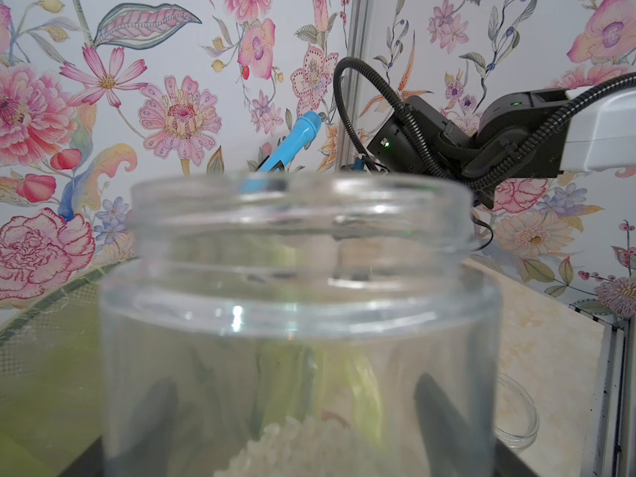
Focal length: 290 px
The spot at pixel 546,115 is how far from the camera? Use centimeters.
24.4 cm
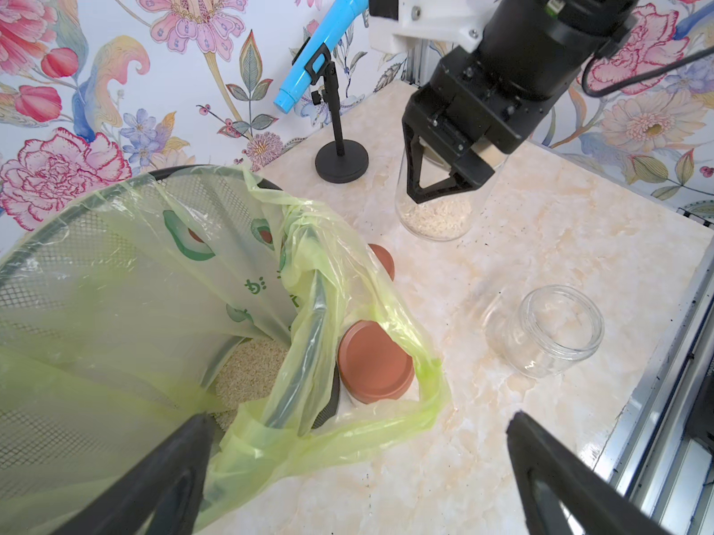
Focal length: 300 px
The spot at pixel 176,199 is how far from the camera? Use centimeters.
25.6 cm
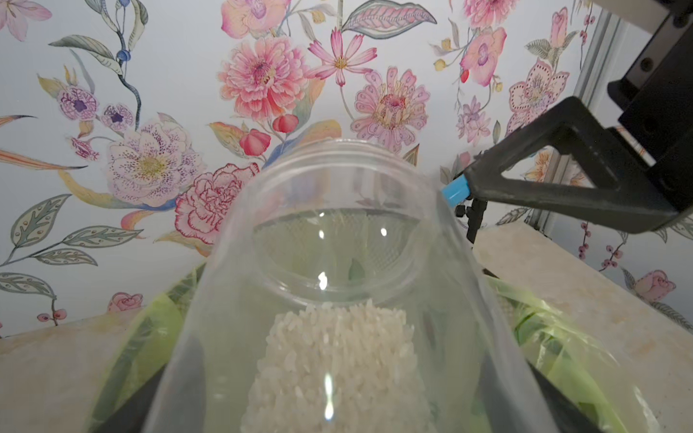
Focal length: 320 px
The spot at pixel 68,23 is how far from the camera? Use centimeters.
33.6 cm
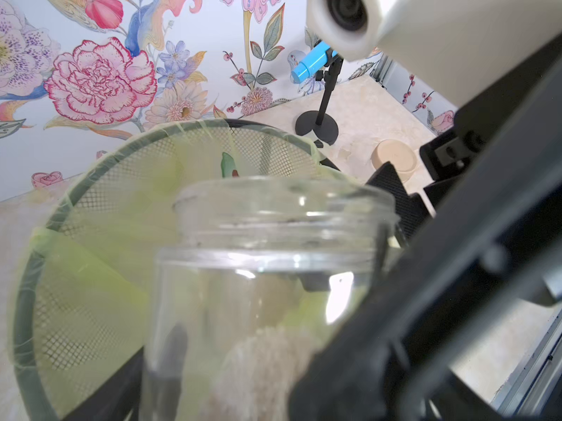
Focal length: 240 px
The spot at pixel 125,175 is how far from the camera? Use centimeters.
19.5 cm
